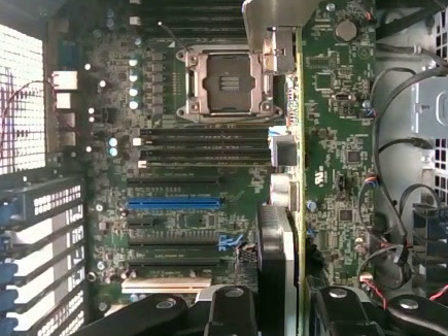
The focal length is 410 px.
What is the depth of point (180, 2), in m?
0.39
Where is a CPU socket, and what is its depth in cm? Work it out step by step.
Pixel: (228, 85)
Edge pixels: (186, 84), (272, 84)
Apparent size = 272 − 186 = 86 px
Actual size ≈ 8.2 cm
Depth = focal length × actual size / apparent size = 410 × 8.2 / 86 = 39.1 cm
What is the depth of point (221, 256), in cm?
40.1
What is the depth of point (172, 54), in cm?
39.5
